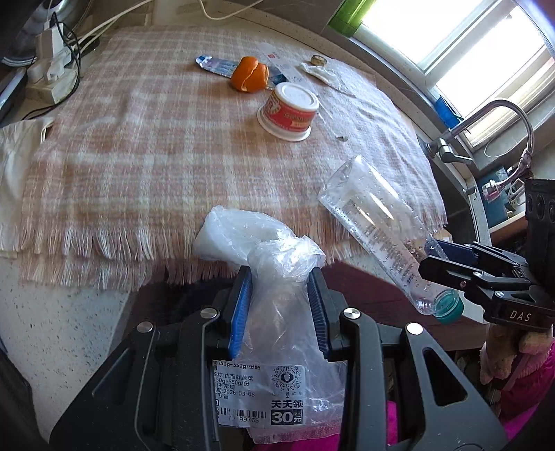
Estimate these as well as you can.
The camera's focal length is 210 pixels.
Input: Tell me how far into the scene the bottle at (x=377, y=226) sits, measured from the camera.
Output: Around 16.0 centimeters.
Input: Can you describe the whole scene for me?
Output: A table covered with a fringed, checked cloth holds a red and white tub, an orange peel-like item and some crumpled wrappers. In front of it, a gripper with blue-tipped fingers holds a clear plastic bag with a printed label, while another black gripper at the right holds a clear bottle. A sink with a curved metal tap sits by a bright window at the upper right, and cables lie at the upper left.
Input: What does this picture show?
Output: Black grippers are handling a clear plastic bag and a clear plastic bottle beside a table with a fringed checked cloth, with a sink and window nearby.
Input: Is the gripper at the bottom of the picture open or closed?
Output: It is partly open, with its fingers on either side of a clear plastic bag.
